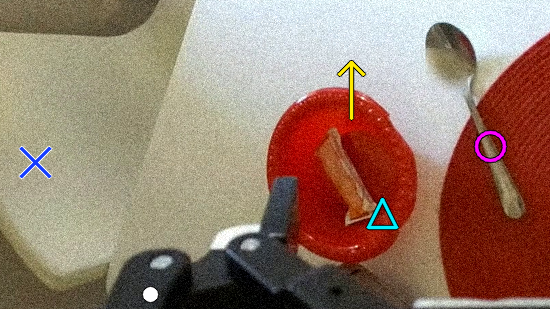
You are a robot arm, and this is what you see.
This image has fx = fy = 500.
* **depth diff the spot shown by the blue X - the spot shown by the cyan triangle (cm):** 33.7
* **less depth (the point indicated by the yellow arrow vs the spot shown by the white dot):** spot shown by the white dot
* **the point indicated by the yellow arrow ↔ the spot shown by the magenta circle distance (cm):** 15.2
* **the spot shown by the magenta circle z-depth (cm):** 37.1
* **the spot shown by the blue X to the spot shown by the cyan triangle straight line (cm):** 55.0
